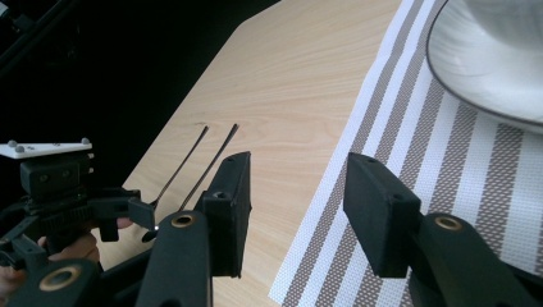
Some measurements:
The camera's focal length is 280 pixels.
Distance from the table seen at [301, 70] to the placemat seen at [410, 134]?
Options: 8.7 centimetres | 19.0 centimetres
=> 19.0 centimetres
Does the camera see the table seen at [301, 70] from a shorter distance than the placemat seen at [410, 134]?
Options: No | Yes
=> No
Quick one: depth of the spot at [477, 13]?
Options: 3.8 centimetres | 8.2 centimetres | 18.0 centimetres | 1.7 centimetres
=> 18.0 centimetres
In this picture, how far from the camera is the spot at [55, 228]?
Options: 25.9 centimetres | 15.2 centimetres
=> 25.9 centimetres
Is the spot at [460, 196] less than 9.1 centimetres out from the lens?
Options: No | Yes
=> No
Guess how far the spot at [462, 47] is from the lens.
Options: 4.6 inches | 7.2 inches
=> 7.2 inches
